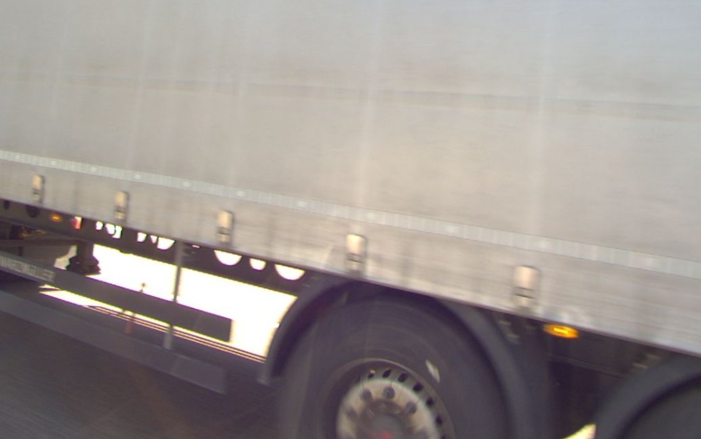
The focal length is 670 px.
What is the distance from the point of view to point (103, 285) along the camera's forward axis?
20.4 feet

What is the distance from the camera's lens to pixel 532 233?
2.17 meters

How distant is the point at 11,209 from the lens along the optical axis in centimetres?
391

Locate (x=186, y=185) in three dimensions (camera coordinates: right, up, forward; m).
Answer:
(-0.75, 0.15, 3.02)

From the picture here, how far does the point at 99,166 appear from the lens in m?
3.27

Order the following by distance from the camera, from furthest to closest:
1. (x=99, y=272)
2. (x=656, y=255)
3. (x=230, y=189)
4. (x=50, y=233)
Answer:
(x=99, y=272)
(x=50, y=233)
(x=230, y=189)
(x=656, y=255)

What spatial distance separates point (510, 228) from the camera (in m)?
2.18

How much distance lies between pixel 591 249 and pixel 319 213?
3.41ft

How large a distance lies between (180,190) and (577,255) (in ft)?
5.76

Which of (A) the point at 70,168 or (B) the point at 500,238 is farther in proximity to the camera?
(A) the point at 70,168

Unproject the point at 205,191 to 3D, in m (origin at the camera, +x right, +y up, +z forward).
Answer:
(-0.64, 0.12, 2.95)

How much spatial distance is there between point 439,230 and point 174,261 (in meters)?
2.02

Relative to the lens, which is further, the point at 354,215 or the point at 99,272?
the point at 99,272

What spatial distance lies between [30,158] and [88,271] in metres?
2.29

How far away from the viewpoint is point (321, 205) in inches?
104

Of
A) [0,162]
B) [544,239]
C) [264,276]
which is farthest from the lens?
[0,162]

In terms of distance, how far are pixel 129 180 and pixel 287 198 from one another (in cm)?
94

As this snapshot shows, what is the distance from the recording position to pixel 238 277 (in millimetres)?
3584

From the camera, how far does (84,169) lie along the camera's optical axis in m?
3.38

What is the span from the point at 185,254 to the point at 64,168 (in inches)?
30.9

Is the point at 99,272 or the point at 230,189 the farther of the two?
the point at 99,272

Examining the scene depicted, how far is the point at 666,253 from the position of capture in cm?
196

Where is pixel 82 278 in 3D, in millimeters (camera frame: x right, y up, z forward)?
(-2261, -475, 5641)
